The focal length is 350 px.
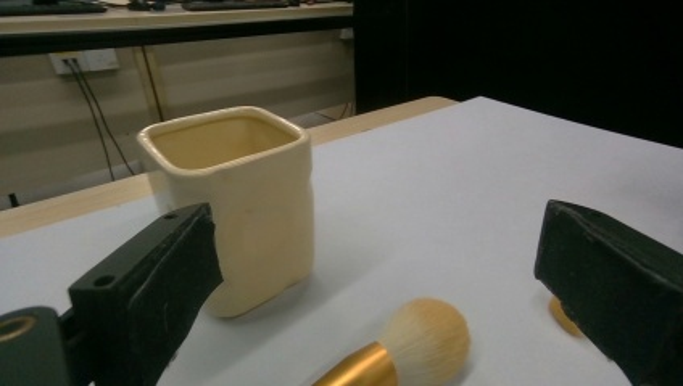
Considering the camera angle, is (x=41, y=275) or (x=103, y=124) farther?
(x=103, y=124)

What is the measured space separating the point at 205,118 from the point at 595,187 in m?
0.390

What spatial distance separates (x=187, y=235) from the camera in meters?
0.078

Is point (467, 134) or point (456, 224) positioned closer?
point (456, 224)

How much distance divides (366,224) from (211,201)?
0.166 m

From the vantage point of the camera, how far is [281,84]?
165.2 cm

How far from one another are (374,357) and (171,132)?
178 mm

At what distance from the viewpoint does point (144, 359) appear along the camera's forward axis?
0.205 ft

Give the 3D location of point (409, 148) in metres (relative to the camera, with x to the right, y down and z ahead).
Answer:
(0.088, -0.058, 0.451)

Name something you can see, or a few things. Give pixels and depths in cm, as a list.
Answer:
- gold-handled fluffy brush (408,341): 17.6 cm

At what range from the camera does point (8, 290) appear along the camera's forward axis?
24.2cm

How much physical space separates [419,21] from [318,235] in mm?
1296

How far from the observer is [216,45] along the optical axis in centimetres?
138.3

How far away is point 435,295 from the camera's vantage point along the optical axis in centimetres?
24.3

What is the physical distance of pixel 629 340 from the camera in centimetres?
6.5

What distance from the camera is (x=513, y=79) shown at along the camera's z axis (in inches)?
42.35

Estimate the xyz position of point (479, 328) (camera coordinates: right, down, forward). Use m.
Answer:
(0.087, 0.086, 0.220)
